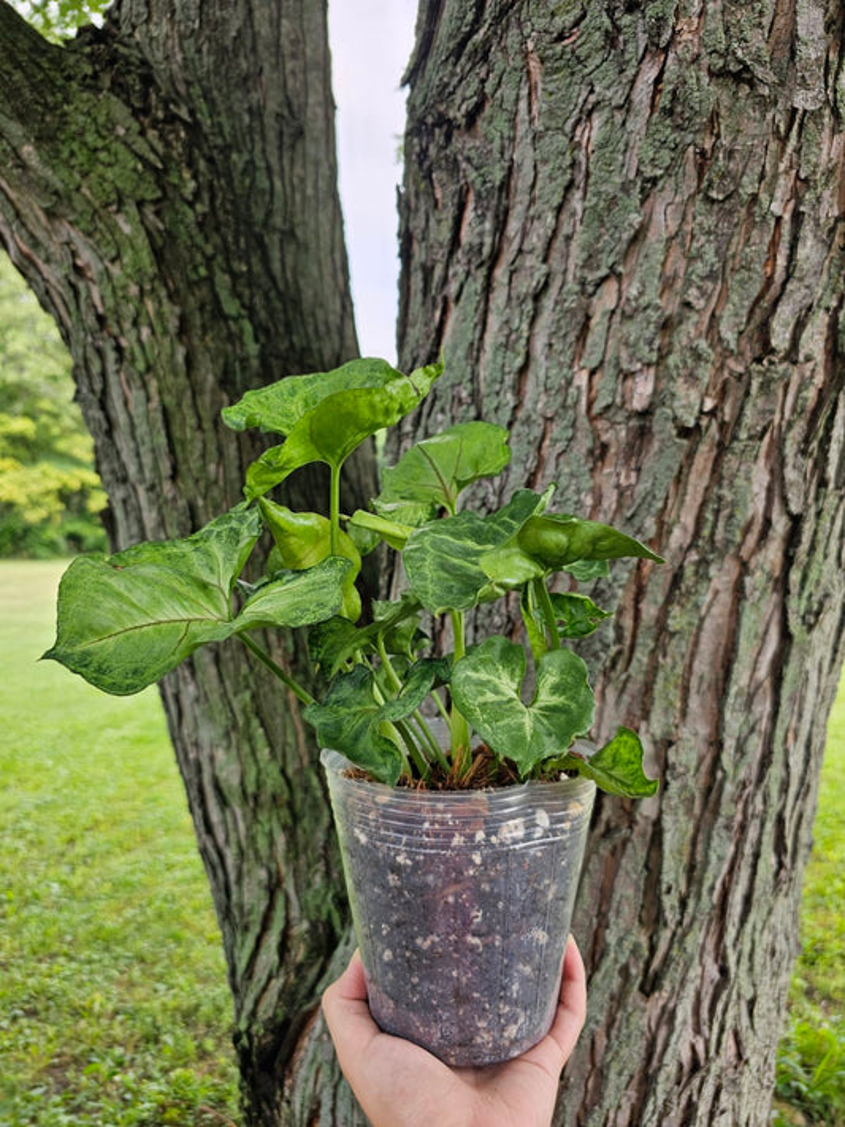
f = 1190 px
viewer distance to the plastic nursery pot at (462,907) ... 50.2 centimeters.
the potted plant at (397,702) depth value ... 47.4 centimeters.
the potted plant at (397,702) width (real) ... 24.1 centimeters.
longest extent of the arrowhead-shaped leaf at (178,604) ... 12.2 centimeters.
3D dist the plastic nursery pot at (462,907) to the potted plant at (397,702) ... 9.7 centimeters.
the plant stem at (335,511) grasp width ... 0.5 centimeters.
